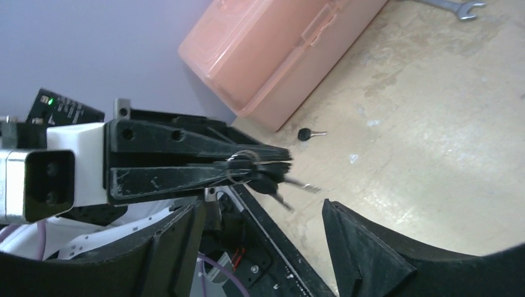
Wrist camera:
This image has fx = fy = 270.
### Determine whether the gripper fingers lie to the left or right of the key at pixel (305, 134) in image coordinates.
left

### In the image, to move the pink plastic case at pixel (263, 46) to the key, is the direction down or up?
down

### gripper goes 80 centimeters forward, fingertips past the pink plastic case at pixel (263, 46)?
yes

